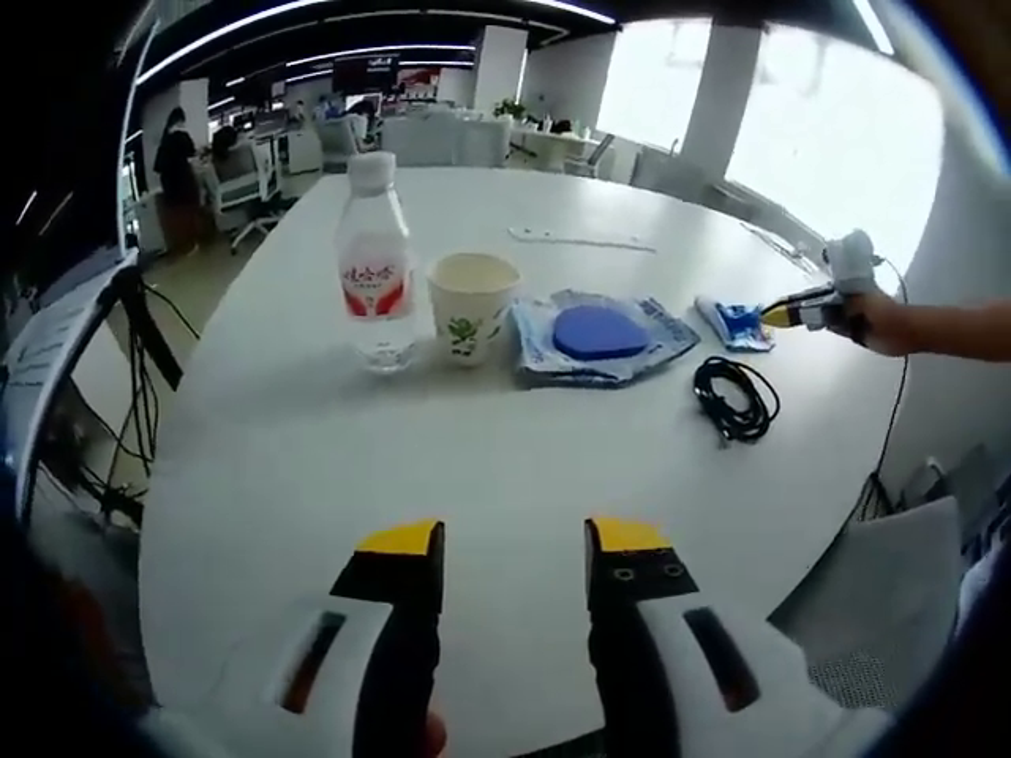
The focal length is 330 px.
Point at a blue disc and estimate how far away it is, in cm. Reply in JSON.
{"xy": [591, 332], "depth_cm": 33.5}
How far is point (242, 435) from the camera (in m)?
0.203
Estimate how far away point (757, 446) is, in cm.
27.1
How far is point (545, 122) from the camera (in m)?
2.677
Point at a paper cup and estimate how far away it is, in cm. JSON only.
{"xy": [471, 327], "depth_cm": 26.1}
